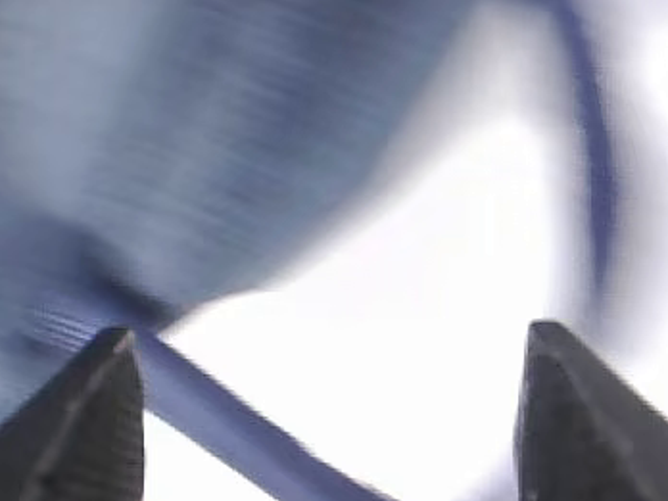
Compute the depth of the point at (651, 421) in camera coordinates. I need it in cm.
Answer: 9.2 cm from the camera.
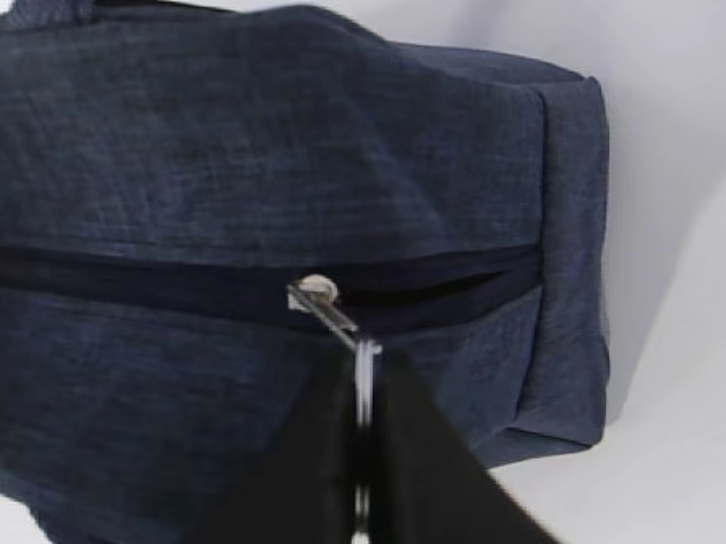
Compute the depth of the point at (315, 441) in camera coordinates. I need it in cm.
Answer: 9.1 cm from the camera.
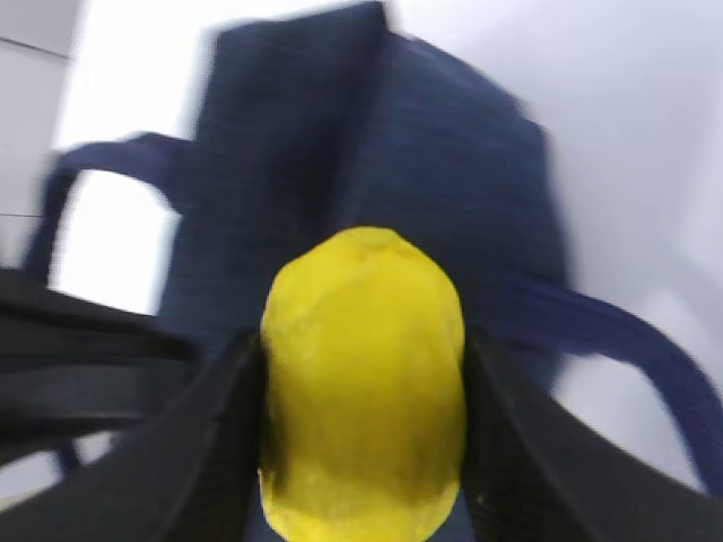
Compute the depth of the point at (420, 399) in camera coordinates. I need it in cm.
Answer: 9.9 cm from the camera.
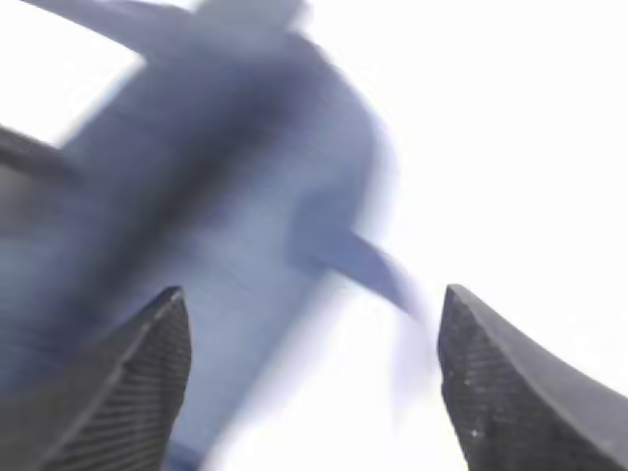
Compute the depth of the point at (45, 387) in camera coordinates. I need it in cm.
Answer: 7.6 cm from the camera.
